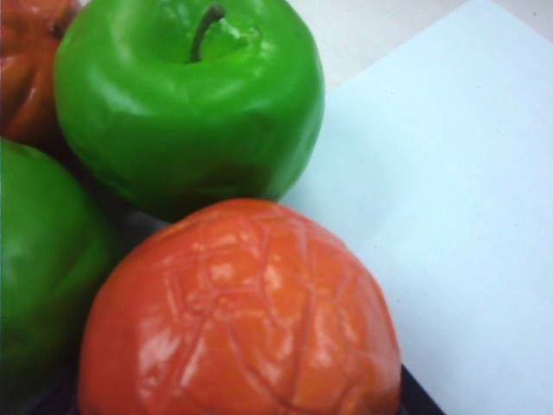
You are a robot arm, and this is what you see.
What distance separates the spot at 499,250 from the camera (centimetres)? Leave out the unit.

15.0

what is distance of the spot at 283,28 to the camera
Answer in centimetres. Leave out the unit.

10.6

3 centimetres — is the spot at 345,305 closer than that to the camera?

no

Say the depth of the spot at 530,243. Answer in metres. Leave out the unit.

0.151

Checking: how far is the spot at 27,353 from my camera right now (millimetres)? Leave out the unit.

83

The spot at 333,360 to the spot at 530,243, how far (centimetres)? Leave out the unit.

11.8

